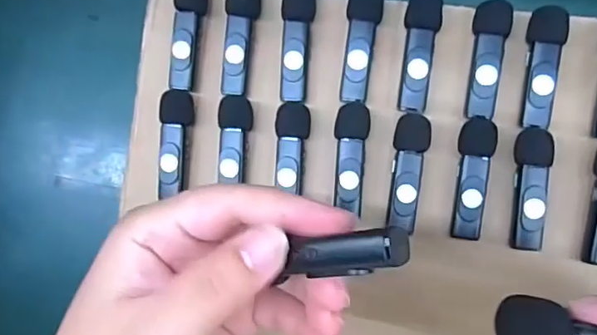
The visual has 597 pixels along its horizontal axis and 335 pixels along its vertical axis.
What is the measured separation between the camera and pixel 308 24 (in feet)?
1.000

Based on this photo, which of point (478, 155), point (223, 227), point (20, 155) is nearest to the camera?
point (223, 227)

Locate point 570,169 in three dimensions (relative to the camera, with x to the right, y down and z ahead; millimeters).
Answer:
(148, 2, 288)

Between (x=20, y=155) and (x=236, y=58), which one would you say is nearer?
(x=236, y=58)

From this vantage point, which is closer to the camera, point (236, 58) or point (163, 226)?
point (163, 226)

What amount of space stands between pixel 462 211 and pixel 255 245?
153mm

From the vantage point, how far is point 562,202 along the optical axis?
288 millimetres

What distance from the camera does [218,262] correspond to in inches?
6.54

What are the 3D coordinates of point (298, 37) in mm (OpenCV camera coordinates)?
(0, -73, 304)

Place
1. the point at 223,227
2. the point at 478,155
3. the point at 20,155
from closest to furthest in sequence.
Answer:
the point at 223,227, the point at 478,155, the point at 20,155

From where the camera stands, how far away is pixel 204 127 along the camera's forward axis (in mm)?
322

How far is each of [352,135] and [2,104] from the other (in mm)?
233

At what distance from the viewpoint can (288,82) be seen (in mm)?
303

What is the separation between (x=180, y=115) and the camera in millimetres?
314

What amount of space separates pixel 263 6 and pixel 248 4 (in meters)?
0.012

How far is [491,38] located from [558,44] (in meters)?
0.034

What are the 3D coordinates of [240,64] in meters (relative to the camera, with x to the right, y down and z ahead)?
(-0.033, -0.058, 0.307)

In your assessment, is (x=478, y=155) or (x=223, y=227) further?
(x=478, y=155)

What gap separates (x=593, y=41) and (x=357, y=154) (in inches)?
5.51

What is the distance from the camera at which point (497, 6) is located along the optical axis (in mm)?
289

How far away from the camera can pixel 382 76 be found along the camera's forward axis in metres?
0.312

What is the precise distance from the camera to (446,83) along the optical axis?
0.995ft
